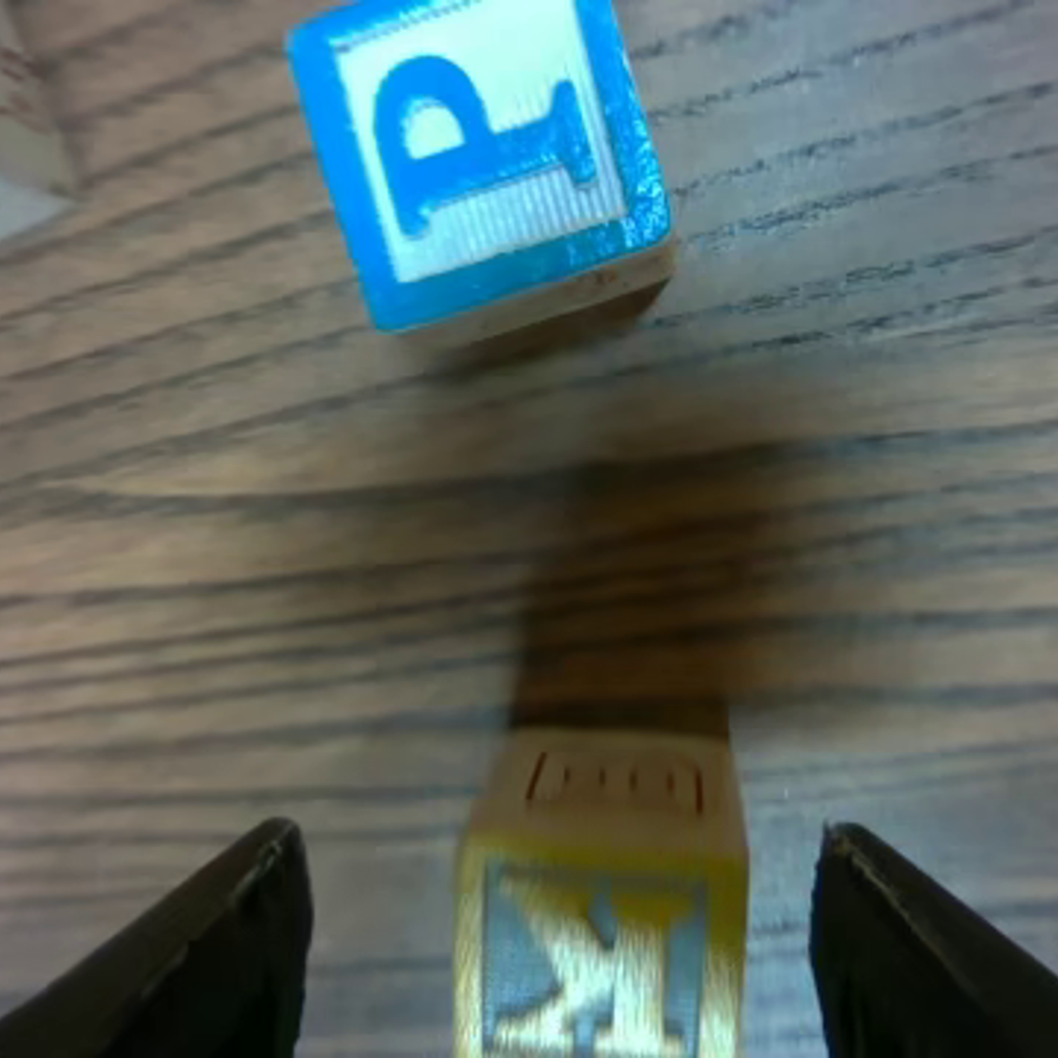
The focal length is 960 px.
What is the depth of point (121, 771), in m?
0.134
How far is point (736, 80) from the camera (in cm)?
11.1
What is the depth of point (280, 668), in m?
0.129
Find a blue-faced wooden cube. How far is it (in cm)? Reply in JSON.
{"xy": [468, 92], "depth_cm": 8.6}
